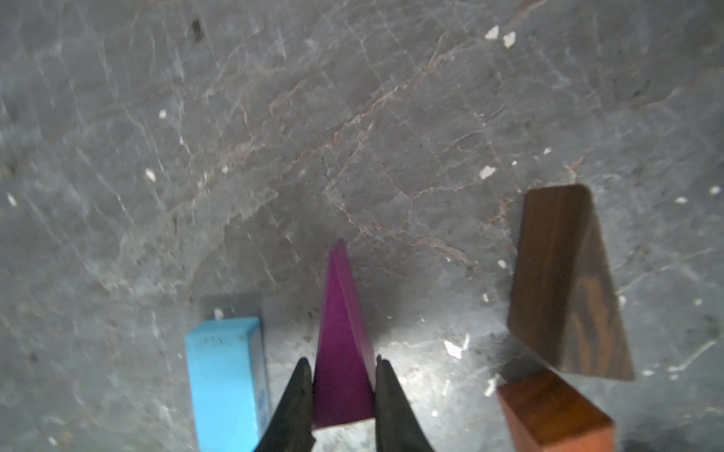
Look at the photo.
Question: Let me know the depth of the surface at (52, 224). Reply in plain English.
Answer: Measured from the camera, the surface at (52, 224) is 12.2 centimetres away.

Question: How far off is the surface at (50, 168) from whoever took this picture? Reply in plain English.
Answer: The range from the camera to the surface at (50, 168) is 12.0 centimetres.

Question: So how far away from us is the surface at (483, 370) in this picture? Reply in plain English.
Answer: The range from the camera to the surface at (483, 370) is 11.7 centimetres.

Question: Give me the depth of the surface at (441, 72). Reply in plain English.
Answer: Measured from the camera, the surface at (441, 72) is 11.0 centimetres away.

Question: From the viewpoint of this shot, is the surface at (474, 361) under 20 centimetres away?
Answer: Yes.

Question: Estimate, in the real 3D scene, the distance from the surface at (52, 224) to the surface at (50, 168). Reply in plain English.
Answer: Straight-line distance, the surface at (52, 224) to the surface at (50, 168): 2.5 centimetres.

